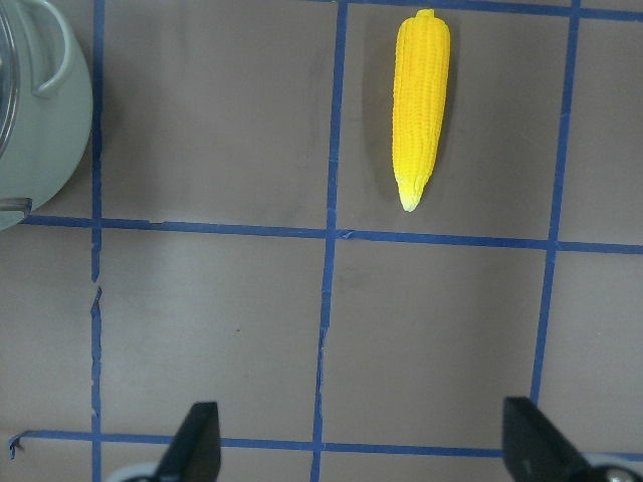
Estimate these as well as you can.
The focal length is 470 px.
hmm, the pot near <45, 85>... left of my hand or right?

Left, I think.

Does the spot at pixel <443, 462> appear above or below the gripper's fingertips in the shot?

The spot at pixel <443, 462> appears below the gripper's fingertips in the shot.

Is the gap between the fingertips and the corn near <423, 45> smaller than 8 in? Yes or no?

No

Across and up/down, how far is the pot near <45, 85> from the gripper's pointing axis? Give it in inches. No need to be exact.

It's 9 in to the left and 6 in up.

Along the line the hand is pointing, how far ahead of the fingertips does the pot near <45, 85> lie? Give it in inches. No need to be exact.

Estimated 8 in.

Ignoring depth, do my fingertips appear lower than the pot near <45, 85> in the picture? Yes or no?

Yes.

